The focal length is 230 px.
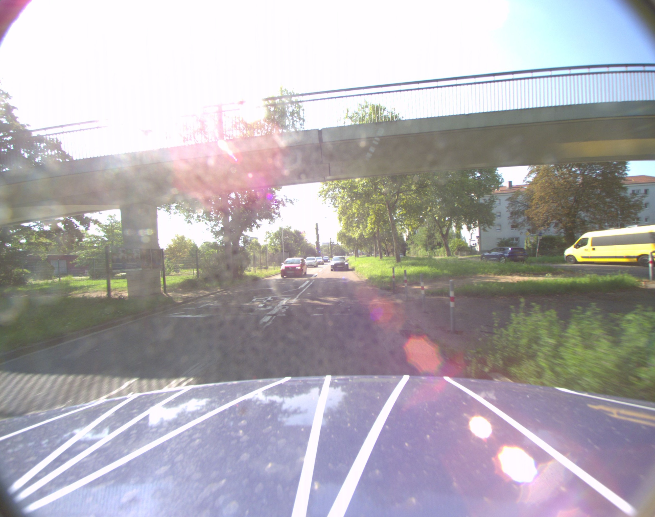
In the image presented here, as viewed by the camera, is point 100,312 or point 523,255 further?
point 523,255

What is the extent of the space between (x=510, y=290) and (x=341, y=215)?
729 inches

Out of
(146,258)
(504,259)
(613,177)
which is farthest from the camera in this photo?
(613,177)

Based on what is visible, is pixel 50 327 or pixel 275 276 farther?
pixel 275 276

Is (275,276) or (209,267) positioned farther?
(275,276)

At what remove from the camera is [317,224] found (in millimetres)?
67599

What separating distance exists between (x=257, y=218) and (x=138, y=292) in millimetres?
7294

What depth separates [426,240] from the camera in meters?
63.7

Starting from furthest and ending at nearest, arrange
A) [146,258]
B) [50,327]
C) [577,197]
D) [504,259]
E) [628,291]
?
[577,197] > [504,259] > [146,258] > [628,291] > [50,327]

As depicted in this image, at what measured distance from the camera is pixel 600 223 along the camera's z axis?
2342 cm

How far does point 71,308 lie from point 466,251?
5622cm

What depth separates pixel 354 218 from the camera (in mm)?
30672

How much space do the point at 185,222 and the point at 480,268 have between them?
21.9m

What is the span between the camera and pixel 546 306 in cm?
648

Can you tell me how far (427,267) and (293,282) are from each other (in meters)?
11.9

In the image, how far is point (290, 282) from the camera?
1488 centimetres

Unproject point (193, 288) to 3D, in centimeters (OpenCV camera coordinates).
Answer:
(-684, 141, 1160)

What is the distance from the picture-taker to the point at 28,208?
919 cm

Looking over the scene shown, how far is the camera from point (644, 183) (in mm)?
46215

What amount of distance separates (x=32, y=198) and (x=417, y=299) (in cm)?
1527

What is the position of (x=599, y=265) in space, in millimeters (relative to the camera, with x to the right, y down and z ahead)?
(18887, 286, 16068)

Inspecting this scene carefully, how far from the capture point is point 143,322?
20.6ft

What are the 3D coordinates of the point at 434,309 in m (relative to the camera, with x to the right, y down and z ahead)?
(3.65, 1.66, 7.95)
